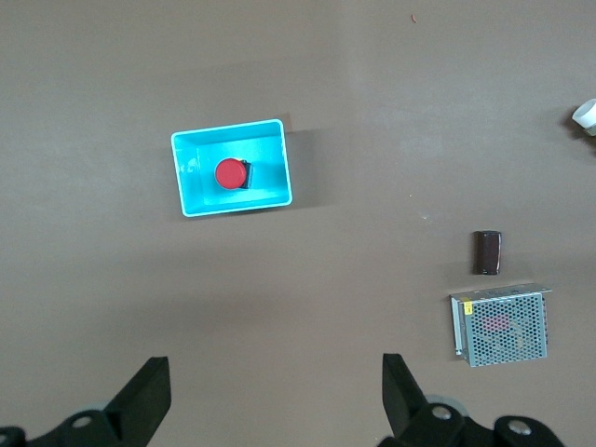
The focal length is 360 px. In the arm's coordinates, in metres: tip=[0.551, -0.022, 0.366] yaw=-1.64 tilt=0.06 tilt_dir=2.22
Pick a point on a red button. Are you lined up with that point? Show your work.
Red button: pixel (230, 171)
Going straight down, the gripper lands at: (306, 236)
Offset right in the image ~ -0.091 m
Offset up in the image ~ 0.095 m
Image right, in the arm's axes = (cos(yaw), sin(yaw)) = (cos(-1.64), sin(-1.64)) = (-0.069, -0.998)
Image up, in the arm's axes = (-sin(yaw), cos(yaw)) = (0.998, -0.069)
Move = offset right * image right + offset up * image up = -0.091 * (-0.069, -0.998) + 0.095 * (0.998, -0.069) = (0.101, 0.084) m
New position = tip + move = (0.551, -0.022) + (0.101, 0.084) = (0.652, 0.062) m
Distance to move = sqrt(0.101**2 + 0.084**2) = 0.131 m
Lined up (within 0.02 m)? 0.131 >= 0.02, so no
